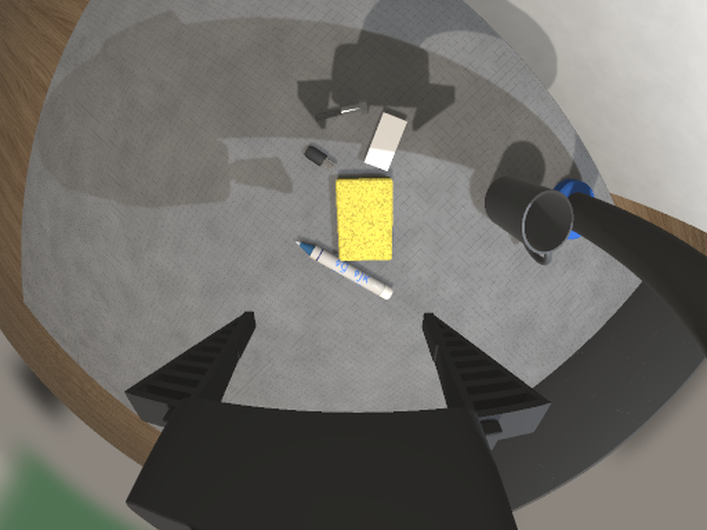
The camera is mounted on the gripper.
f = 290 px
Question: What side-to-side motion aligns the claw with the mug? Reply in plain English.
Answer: My estimate is 246 mm to the right.

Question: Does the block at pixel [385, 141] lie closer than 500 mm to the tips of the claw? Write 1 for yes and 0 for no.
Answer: 1

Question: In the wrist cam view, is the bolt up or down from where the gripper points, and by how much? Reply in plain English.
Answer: Nudge it 138 mm up.

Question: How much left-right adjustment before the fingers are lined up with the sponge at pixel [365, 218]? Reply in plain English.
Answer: Estimate: 21 mm to the right.

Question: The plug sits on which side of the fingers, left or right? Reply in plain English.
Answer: Left.

